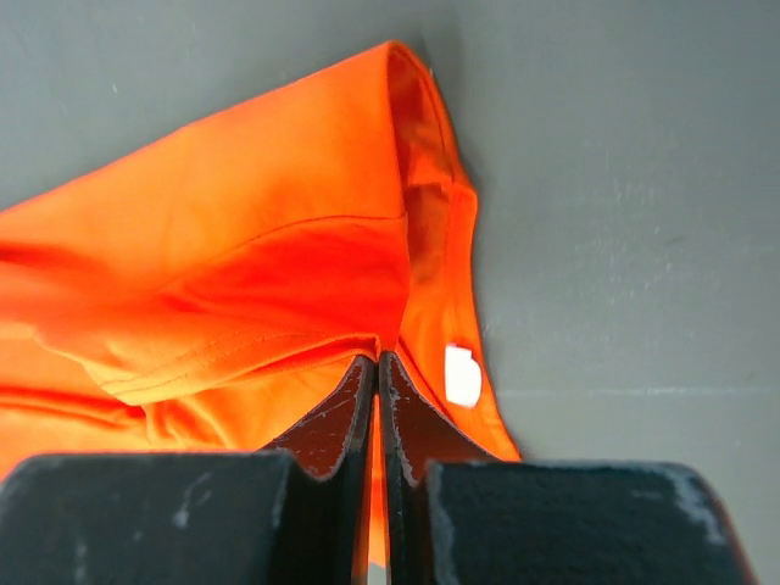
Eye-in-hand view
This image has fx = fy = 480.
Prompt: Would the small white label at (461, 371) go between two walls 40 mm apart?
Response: Yes

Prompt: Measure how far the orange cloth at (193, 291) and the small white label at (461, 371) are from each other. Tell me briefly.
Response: About 128 mm, straight-line.

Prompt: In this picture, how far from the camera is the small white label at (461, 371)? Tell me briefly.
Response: Maybe 220 mm.

